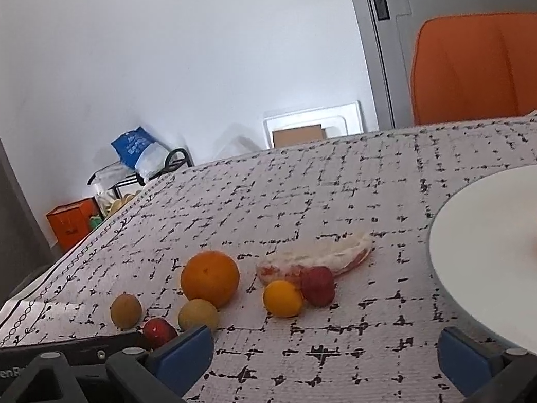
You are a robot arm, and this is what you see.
Placing a thin print of this photo face down on a lightbox and looking down through the paper, which side would the white plate near (491, 263) appear on: right or left?
=> left
Sorting detections by x ascending, would the white plate near (491, 263) come after or before an object sitting exactly at the image centre?
=> after
